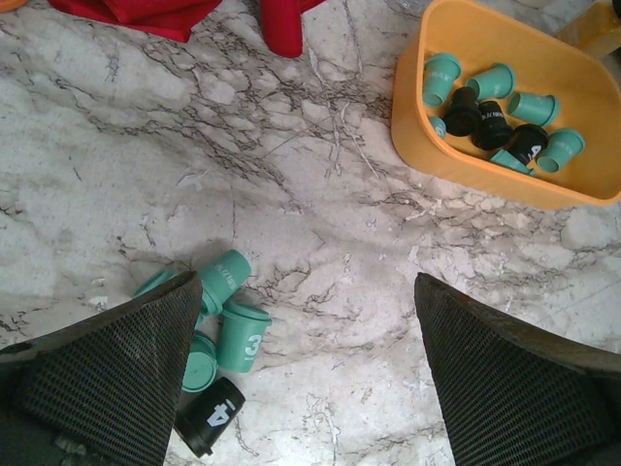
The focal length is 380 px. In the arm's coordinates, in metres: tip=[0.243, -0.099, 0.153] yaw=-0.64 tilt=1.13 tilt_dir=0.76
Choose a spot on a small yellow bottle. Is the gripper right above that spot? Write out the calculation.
Small yellow bottle: pixel (594, 33)
Spot straight below the gripper: (237, 300)
Offset right in the picture ≈ 0.342 m
Offset up in the picture ≈ 0.271 m
Picture right, in the arm's axes = (cos(yaw), sin(yaw)) = (cos(-0.64), sin(-0.64)) = (0.802, -0.597)
Picture up, in the arm's axes = (-sin(yaw), cos(yaw)) = (0.597, 0.802)
Move = offset right × picture right + offset up × picture up = 0.342 × (0.802, -0.597) + 0.271 × (0.597, 0.802) = (0.436, 0.013) m
Target = tip + move = (0.243, -0.099) + (0.436, 0.013) = (0.679, -0.086) m
Distance to move = √(0.436² + 0.013²) = 0.436 m
Lined up (within 0.02 m)? 0.436 ≥ 0.02, so no
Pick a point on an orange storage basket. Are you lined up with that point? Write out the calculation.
Orange storage basket: pixel (462, 28)
Spot straight below the gripper: (237, 300)
Offset right in the picture ≈ 0.201 m
Offset up in the picture ≈ 0.261 m
Picture right, in the arm's axes = (cos(yaw), sin(yaw)) = (cos(-0.64), sin(-0.64)) = (0.802, -0.597)
Picture up, in the arm's axes = (-sin(yaw), cos(yaw)) = (0.597, 0.802)
Move = offset right × picture right + offset up × picture up = 0.201 × (0.802, -0.597) + 0.261 × (0.597, 0.802) = (0.317, 0.089) m
Target = tip + move = (0.243, -0.099) + (0.317, 0.089) = (0.560, -0.010) m
Distance to move = √(0.317² + 0.089²) = 0.329 m
Lined up (within 0.02 m)? 0.329 ≥ 0.02, so no
